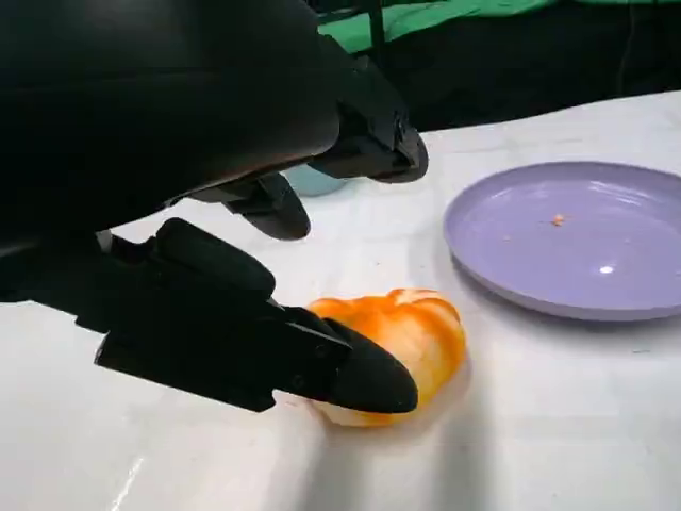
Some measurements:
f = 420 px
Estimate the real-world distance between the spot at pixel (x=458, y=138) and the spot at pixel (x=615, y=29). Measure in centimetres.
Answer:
41.6 centimetres
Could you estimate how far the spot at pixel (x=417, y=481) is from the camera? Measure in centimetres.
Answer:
19.9 centimetres
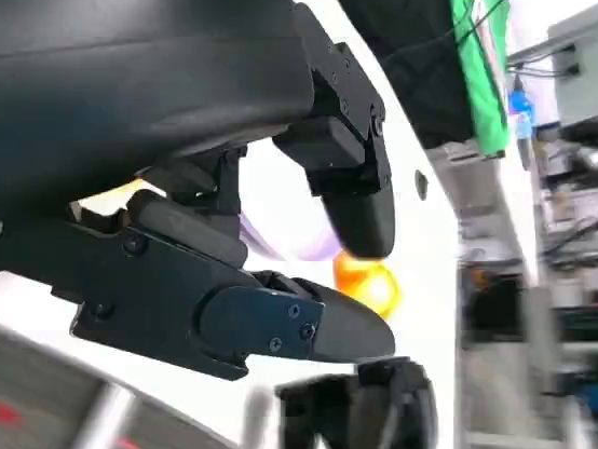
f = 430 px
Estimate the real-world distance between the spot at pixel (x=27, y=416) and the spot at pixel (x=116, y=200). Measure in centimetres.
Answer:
79.3 centimetres
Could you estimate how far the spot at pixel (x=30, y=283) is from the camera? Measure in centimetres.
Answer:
20.2 centimetres
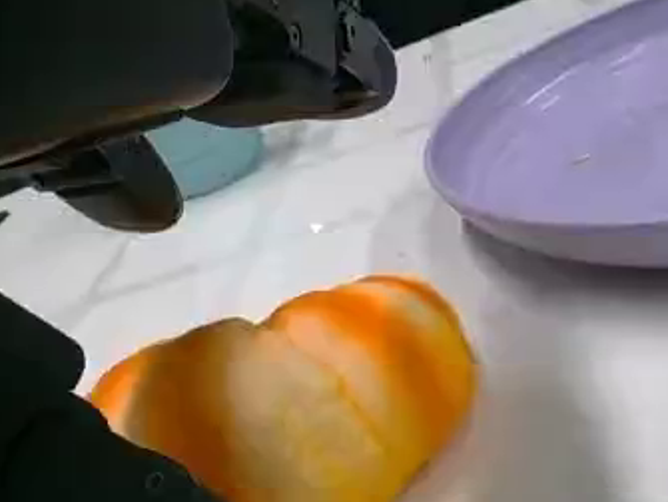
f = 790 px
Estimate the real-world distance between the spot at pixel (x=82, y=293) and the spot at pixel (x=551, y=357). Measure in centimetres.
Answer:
24.8 centimetres
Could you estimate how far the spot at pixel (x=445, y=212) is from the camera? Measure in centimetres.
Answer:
29.7 centimetres
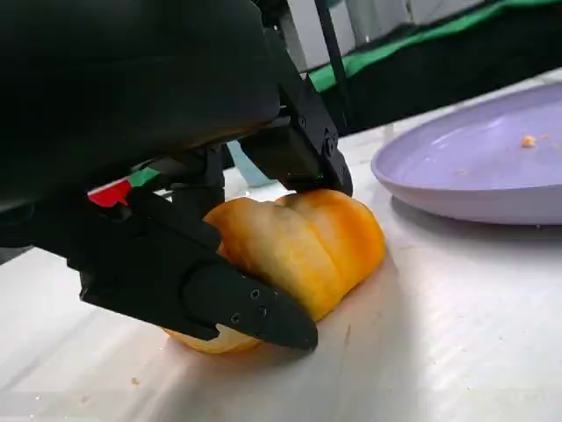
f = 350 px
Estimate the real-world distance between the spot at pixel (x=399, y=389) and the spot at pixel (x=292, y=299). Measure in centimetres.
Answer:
4.1 centimetres
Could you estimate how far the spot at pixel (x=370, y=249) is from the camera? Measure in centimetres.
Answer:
14.0 centimetres
